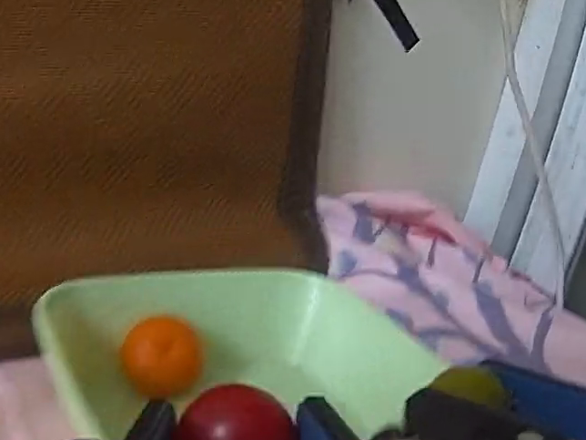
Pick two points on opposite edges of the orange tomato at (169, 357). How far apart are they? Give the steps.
Real size: about 4.0 cm
Edge pixels: (120, 357), (202, 357)
Size in pixels = 202 - 120 = 82 px
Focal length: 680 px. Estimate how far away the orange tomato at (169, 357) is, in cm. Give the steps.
Depth = focal length * real size / size in pixels = 680 * 4.0 / 82 = 33.2 cm
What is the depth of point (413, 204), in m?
0.591
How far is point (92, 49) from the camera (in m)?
0.391
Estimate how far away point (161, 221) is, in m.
0.465
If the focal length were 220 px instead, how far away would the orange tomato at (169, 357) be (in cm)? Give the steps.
Depth = focal length * real size / size in pixels = 220 * 4.0 / 82 = 10.7 cm
